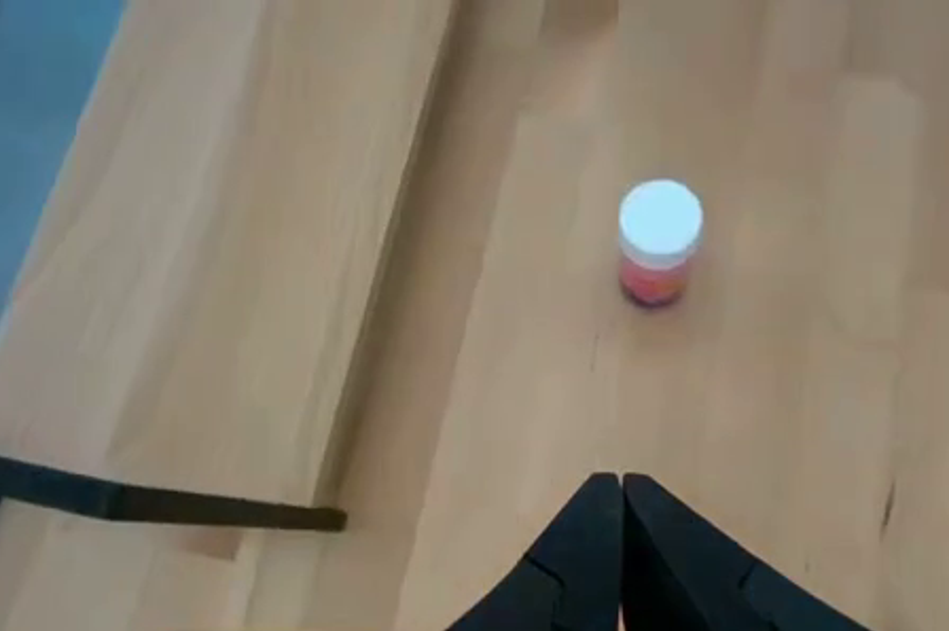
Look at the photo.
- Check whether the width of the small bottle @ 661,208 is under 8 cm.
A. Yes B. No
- A
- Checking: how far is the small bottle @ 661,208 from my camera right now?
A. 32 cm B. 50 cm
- A
